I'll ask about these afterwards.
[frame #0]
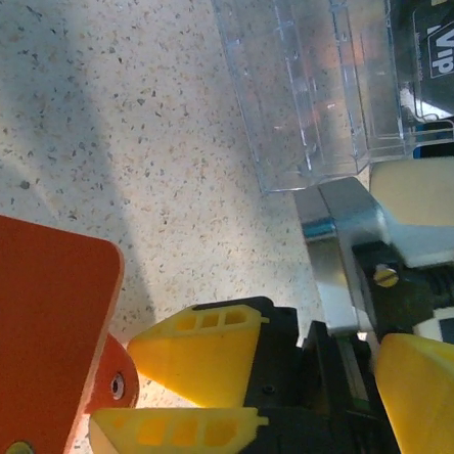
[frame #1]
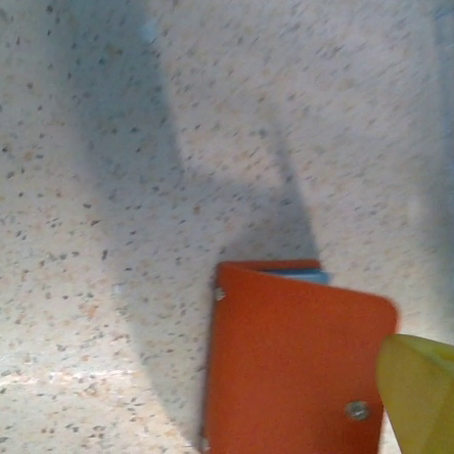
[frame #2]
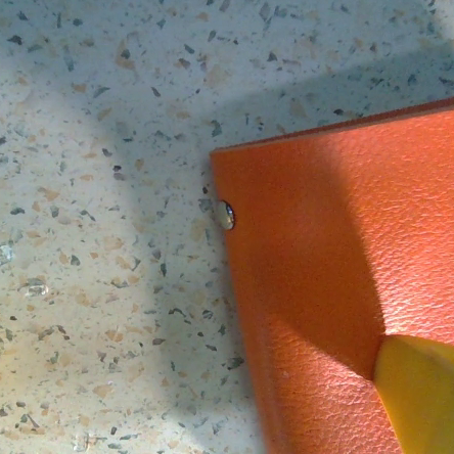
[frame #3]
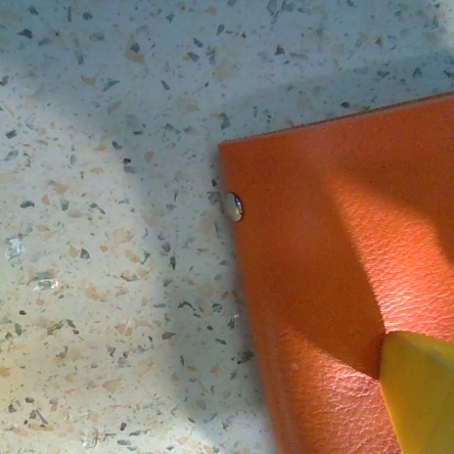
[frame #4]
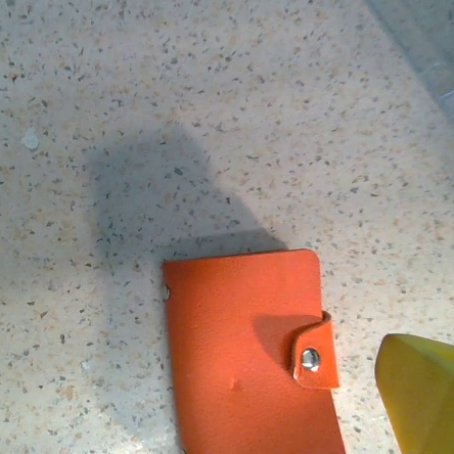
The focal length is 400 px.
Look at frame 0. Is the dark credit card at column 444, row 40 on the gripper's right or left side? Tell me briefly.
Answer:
The answer is right.
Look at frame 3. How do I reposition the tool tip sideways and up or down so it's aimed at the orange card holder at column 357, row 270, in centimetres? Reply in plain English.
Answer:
3.8 cm to the right and 2.2 cm up in the gripper's frame.
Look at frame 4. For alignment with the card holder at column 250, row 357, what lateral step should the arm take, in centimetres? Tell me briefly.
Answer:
I'd say 3.3 cm to the right.
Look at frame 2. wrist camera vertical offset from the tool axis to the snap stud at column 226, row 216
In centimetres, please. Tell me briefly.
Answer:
3.3 cm up in the tool frame.
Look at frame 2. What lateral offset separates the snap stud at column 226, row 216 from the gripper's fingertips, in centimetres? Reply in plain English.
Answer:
1.0 cm to the right to line up with the snap stud at column 226, row 216.
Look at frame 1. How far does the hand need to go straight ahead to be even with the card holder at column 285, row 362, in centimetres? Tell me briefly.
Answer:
Approx. 5.4 cm.
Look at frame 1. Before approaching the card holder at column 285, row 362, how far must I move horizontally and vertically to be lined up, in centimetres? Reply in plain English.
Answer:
4.6 cm to the right and 6.3 cm down in the gripper's frame.
